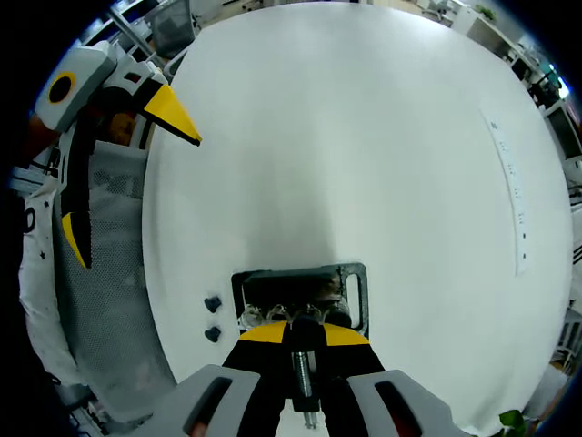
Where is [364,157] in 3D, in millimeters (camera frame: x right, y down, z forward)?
(70, -80, 192)

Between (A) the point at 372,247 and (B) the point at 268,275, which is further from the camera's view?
(A) the point at 372,247

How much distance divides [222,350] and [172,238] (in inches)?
6.10

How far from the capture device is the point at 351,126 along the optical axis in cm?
19.5

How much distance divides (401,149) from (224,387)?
251mm

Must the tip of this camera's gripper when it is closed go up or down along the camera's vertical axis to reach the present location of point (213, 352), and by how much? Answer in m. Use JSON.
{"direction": "down", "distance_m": 0.094}

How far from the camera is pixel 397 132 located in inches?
7.47

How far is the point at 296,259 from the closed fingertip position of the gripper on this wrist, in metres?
0.075

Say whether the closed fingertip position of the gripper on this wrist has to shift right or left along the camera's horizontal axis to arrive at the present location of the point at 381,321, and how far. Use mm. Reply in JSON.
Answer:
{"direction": "right", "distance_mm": 84}

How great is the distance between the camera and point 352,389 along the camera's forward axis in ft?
0.147

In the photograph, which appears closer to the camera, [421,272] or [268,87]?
[421,272]

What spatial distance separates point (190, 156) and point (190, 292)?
0.578ft

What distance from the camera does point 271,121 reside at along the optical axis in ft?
0.672

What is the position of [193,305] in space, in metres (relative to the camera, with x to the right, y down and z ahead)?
(-0.132, 0.091, 0.200)

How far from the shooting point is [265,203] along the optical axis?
19.8 cm

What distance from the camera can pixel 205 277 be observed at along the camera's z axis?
20.1 cm

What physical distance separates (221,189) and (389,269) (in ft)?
0.669

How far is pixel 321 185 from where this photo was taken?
19.4cm

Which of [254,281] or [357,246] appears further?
[357,246]

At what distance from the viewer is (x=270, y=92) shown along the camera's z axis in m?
0.209

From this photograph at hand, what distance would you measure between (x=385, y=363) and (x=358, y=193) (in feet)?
0.660

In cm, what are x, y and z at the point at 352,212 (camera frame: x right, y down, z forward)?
(5.3, -1.9, 19.0)

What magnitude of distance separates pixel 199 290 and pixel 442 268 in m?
0.286

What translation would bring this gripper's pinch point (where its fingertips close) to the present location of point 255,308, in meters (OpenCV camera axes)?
(-0.040, 0.000, 0.020)

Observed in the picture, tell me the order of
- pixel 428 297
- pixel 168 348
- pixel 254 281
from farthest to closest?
pixel 168 348, pixel 428 297, pixel 254 281

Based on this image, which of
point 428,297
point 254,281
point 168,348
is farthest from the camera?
point 168,348

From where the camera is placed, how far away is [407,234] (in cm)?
18.2
